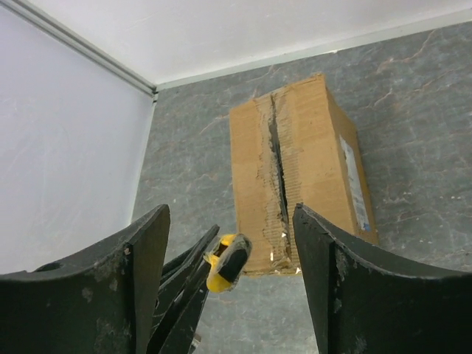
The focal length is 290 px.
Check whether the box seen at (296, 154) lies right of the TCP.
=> yes
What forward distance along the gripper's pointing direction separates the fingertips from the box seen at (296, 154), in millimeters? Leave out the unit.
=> 177
